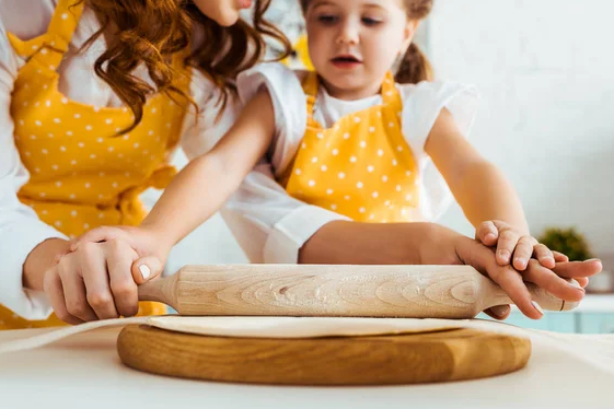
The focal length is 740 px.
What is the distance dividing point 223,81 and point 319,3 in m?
0.17

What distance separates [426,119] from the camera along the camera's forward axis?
100cm

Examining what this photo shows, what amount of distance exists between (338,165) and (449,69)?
1881 millimetres

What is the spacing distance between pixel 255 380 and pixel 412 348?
0.32ft

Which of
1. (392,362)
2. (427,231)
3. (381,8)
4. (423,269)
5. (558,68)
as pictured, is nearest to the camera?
(392,362)

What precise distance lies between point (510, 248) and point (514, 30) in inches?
90.9

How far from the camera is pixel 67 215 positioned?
3.42ft

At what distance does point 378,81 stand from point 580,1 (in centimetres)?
198

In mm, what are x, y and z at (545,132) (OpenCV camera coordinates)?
(880, -264, 2722)

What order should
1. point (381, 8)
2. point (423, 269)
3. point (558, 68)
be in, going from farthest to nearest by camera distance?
point (558, 68) → point (381, 8) → point (423, 269)

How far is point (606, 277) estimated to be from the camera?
241cm

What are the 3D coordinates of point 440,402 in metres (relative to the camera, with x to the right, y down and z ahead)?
(0.07, 0.11, 0.39)

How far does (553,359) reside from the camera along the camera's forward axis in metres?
0.54

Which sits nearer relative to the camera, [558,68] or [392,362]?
[392,362]

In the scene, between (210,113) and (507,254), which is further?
(210,113)

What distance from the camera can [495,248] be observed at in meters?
0.64

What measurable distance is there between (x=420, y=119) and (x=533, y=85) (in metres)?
1.89

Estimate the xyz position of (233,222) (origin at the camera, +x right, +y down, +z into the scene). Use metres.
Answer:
(-0.11, 0.03, 1.07)

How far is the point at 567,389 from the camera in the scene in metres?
0.43

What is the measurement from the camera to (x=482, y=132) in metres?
2.74

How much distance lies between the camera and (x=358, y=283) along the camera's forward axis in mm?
518

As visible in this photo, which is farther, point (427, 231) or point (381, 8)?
point (381, 8)

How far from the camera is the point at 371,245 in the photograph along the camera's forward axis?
87 cm
